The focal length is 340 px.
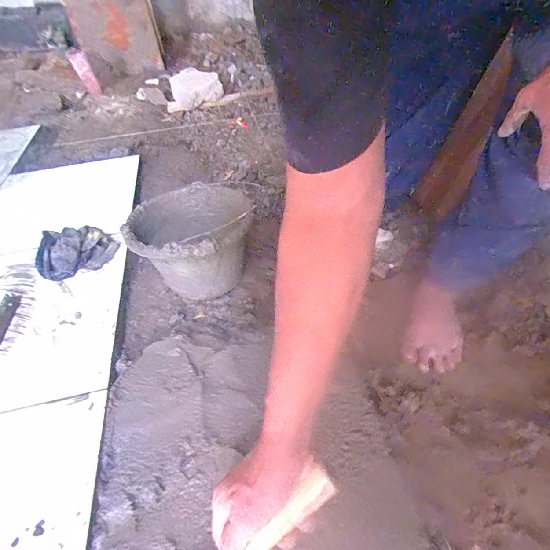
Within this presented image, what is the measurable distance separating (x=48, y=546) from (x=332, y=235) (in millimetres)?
481

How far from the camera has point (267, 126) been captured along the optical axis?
130.6 cm

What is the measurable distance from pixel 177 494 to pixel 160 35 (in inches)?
105.70

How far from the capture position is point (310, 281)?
0.287m

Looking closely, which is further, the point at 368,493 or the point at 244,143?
the point at 244,143

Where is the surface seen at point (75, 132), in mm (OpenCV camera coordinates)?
(-933, -667, 1571)

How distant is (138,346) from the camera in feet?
1.953

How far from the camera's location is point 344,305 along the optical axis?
0.959 ft

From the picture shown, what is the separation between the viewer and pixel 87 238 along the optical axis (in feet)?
2.431

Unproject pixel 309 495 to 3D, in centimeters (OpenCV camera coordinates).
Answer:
(3.2, 20.6, 31.4)

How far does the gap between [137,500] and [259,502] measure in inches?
9.09

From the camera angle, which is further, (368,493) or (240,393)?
(240,393)

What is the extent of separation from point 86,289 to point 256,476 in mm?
549

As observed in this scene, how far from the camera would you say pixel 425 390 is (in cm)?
51.9

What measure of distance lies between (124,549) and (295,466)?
0.854ft

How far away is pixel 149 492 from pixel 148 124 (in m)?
1.561

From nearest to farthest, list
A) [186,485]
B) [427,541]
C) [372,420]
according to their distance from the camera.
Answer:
[427,541], [186,485], [372,420]

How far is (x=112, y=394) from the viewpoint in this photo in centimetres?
52.0

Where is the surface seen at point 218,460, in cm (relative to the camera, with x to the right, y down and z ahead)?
(-7.5, 24.8, 44.8)

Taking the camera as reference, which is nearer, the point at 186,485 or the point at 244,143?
the point at 186,485

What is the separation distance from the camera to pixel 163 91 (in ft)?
5.463

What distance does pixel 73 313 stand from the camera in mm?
622

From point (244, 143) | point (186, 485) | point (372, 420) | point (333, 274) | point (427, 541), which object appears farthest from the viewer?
point (244, 143)
